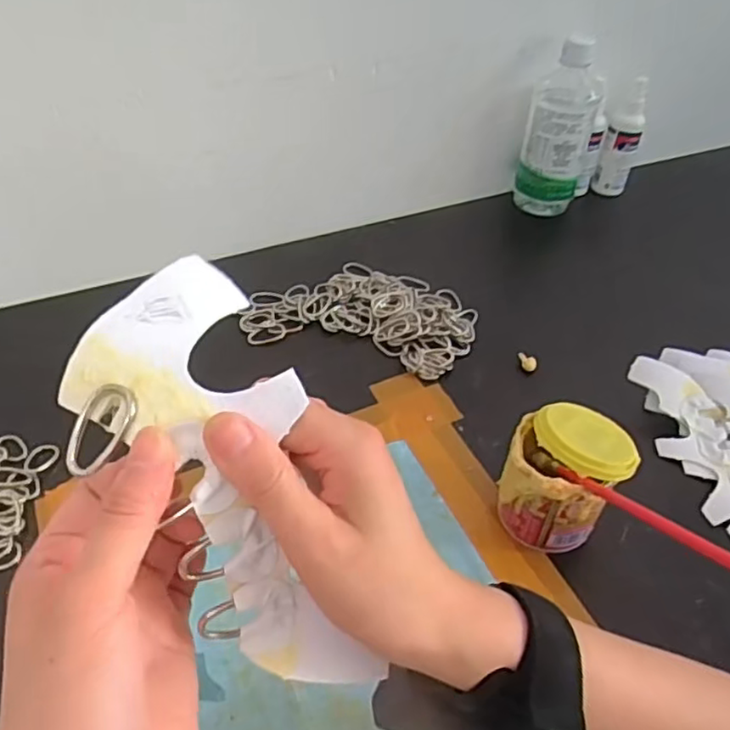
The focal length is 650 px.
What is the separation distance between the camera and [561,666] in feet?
0.80

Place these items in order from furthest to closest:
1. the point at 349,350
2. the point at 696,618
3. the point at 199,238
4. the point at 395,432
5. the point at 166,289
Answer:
1. the point at 199,238
2. the point at 349,350
3. the point at 395,432
4. the point at 696,618
5. the point at 166,289

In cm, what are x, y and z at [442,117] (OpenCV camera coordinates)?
(7.9, -25.1, 65.7)

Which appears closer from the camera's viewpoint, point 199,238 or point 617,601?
point 617,601

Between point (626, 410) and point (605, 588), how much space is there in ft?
0.49

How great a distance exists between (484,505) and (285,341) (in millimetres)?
228

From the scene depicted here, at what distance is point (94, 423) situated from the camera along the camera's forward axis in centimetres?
23.2

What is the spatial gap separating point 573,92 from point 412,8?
0.20 m

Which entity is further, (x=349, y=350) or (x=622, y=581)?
(x=349, y=350)

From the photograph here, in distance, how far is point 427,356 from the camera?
1.805 ft

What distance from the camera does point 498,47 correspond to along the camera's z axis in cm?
64.5

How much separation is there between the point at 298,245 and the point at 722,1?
578 mm

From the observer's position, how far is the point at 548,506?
1.308ft

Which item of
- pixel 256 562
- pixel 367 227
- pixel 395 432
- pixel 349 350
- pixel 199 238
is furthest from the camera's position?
pixel 367 227

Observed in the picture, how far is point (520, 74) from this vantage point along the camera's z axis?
2.186 feet

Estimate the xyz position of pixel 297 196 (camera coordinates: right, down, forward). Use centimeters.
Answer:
(-6.8, -16.9, 64.9)

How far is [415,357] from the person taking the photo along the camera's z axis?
54.9 cm

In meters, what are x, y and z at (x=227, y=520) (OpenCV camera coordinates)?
(-0.050, 0.056, 0.233)

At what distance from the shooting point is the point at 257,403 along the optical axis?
232 millimetres

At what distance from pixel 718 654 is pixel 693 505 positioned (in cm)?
10.5

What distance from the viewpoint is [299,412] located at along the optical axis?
9.20 inches

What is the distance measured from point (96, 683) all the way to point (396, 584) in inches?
3.93

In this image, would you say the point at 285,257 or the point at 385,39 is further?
the point at 285,257
